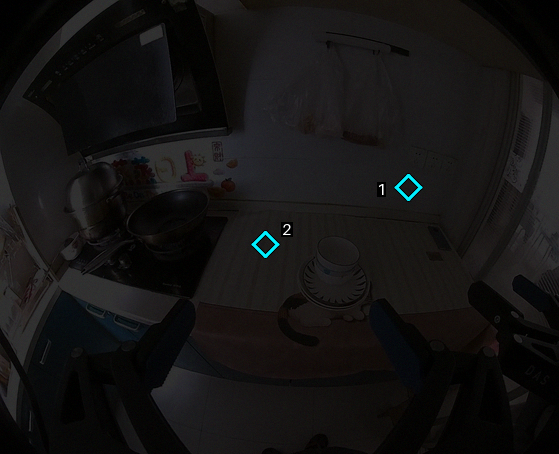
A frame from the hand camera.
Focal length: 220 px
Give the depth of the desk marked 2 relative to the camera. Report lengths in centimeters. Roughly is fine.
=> 75 cm
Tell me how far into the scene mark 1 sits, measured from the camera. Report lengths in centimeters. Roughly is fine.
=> 78 cm
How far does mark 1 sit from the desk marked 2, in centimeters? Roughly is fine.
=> 64 cm
